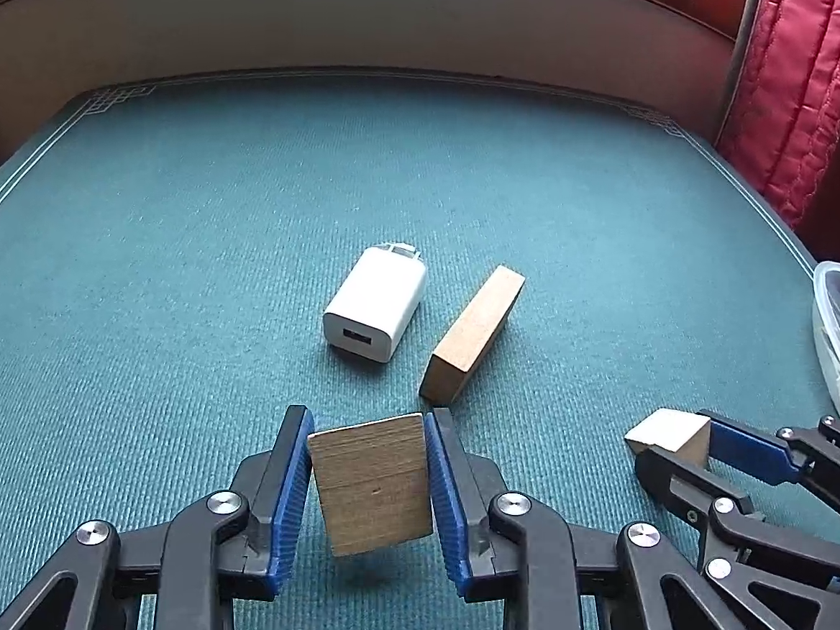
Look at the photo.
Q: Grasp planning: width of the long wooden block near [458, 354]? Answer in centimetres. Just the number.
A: 1.6
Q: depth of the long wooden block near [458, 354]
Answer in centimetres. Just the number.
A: 14.9
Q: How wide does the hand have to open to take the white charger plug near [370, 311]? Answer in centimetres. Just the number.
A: 3.0
